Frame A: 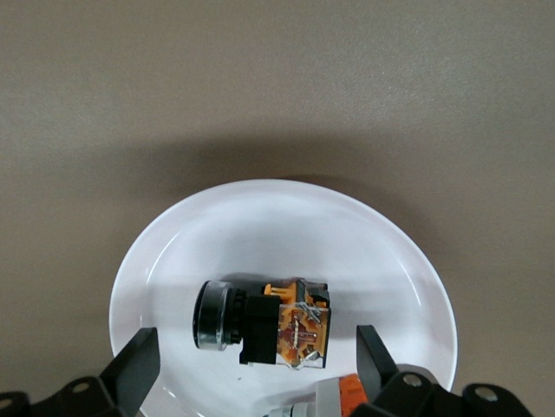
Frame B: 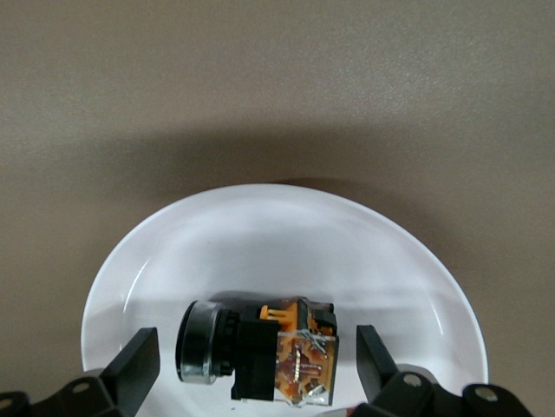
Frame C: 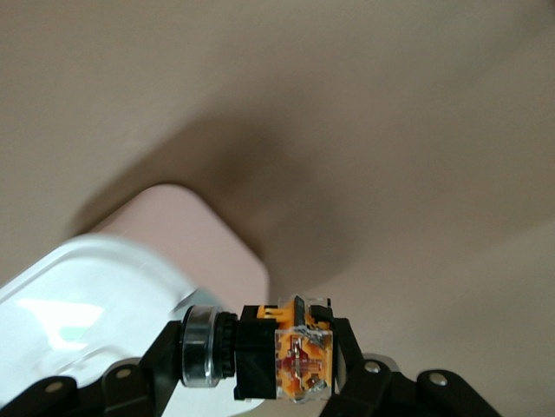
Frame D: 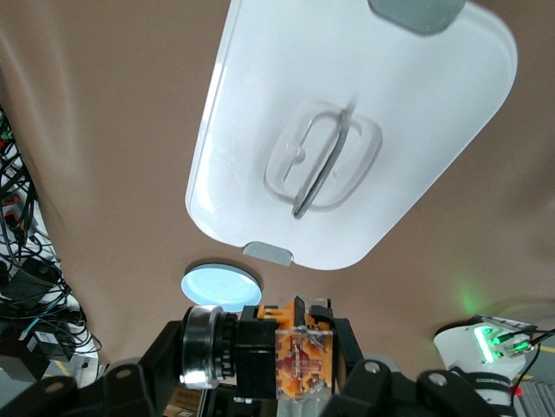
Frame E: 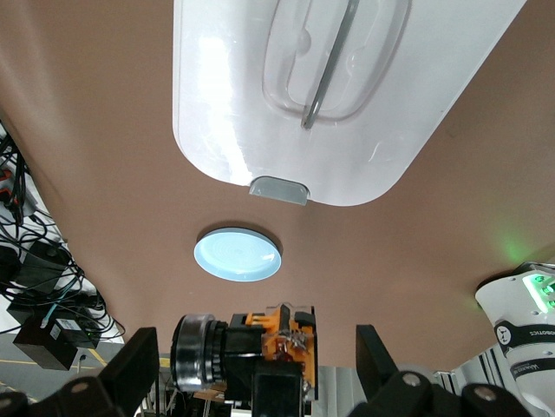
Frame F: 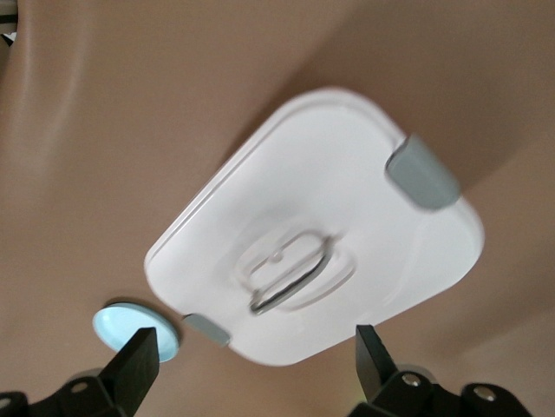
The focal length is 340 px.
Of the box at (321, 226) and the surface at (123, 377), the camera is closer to the surface at (123, 377).
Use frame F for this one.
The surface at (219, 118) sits 43.3 centimeters from the camera.
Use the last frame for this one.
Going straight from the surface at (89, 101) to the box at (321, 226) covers 36.0 centimeters.
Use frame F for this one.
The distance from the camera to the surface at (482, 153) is 40.4 centimeters.
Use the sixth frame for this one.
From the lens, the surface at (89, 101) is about 44.6 centimeters away.
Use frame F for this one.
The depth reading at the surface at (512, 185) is 41.9 centimeters.
